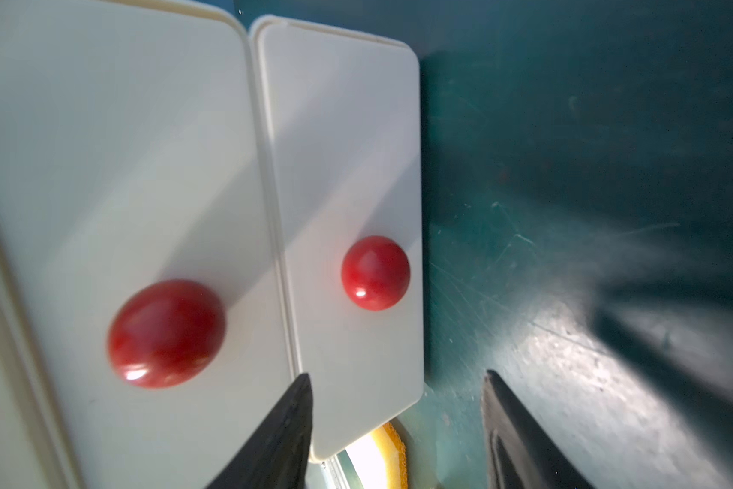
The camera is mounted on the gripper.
1. To tow the smooth yellow sponge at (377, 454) farther from the red ball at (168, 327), which way should the robot drag it, right or left?
right
2. If a depth map placed the smooth yellow sponge at the distance where the red ball really is, would the mapped distance for the smooth yellow sponge be too low or too high?
too low
3. To make space for a caption beside the red ball, away from the smooth yellow sponge, should the image be padded on the left or right edge?
left
4. If objects in the photo were listed from top to bottom, which of the red ball or the smooth yellow sponge would come later?
the smooth yellow sponge
5. If the camera may only move in a straight line, which of the smooth yellow sponge or the red ball is the shorter trip to bump?
the red ball
